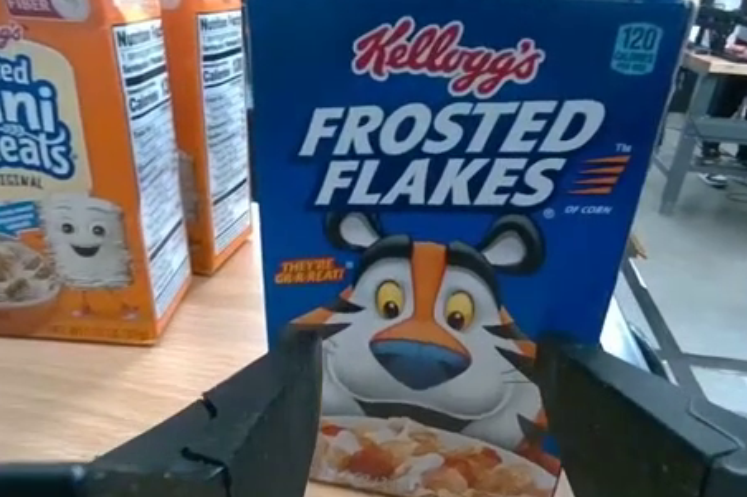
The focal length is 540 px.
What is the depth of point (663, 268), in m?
2.481
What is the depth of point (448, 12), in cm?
8.3
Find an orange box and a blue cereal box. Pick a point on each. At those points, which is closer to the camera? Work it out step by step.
Orange box: pixel (9, 50), depth ≈ 14.6 cm
Blue cereal box: pixel (461, 99), depth ≈ 8.9 cm
Depths: 8.9 < 14.6
Closer to the camera: blue cereal box
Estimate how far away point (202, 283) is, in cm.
23.0
